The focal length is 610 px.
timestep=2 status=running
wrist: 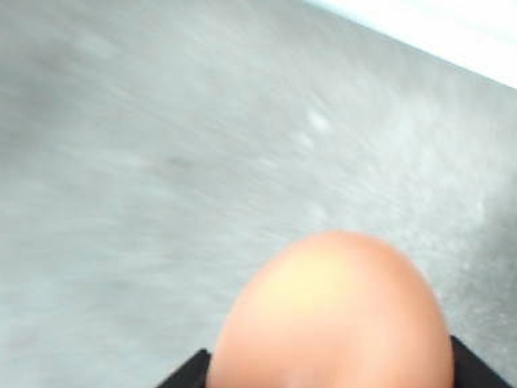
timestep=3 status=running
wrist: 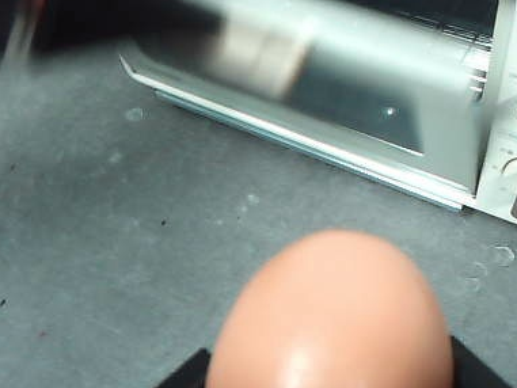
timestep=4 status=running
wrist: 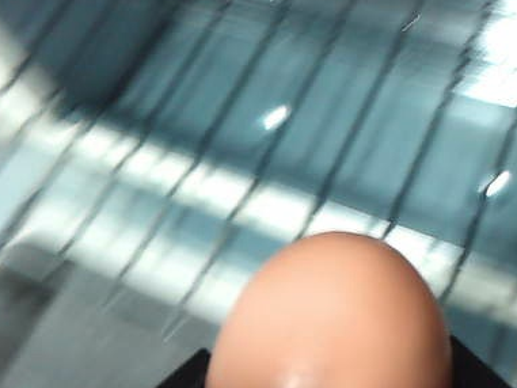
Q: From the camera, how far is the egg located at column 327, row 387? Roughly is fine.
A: roughly 87 millimetres
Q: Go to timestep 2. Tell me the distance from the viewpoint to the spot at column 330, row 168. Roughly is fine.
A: roughly 278 millimetres
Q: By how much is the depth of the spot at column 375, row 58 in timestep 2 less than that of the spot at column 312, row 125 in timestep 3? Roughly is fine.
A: 150 millimetres
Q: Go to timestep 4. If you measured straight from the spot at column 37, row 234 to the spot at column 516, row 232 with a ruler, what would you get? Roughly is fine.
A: roughly 218 millimetres
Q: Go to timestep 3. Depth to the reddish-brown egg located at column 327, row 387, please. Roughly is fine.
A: roughly 85 millimetres
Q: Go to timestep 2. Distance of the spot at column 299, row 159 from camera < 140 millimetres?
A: no
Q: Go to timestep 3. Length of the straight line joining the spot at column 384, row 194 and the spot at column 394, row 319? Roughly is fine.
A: roughly 362 millimetres
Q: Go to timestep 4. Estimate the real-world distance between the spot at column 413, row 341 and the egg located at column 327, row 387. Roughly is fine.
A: roughly 16 millimetres
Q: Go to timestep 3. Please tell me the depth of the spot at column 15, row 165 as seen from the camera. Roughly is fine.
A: roughly 523 millimetres
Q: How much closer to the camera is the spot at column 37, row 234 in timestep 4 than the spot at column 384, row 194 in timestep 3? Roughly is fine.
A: 141 millimetres
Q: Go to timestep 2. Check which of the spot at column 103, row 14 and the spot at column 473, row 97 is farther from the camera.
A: the spot at column 103, row 14
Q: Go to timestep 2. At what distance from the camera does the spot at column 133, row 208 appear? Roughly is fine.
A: roughly 299 millimetres
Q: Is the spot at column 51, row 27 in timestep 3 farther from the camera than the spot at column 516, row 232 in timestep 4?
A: yes
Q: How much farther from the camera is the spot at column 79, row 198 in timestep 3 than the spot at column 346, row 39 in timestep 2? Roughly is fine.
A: 200 millimetres
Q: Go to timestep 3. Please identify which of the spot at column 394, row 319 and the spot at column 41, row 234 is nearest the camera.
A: the spot at column 394, row 319
